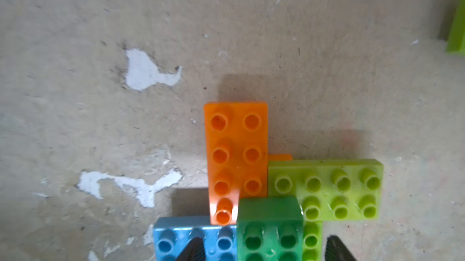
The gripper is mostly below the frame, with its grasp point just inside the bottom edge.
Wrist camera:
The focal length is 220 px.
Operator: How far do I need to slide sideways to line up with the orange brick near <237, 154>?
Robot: Probably 0.015 metres left.
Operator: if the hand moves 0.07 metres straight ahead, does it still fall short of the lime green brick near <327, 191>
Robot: No
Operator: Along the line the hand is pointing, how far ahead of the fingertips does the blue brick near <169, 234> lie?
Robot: Estimated 0.019 metres.
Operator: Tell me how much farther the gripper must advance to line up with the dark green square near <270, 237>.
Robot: About 0.008 metres.
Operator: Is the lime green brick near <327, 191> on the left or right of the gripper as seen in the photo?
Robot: My answer: right.
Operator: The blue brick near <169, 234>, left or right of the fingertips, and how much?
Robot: Roughly 0.053 metres left.
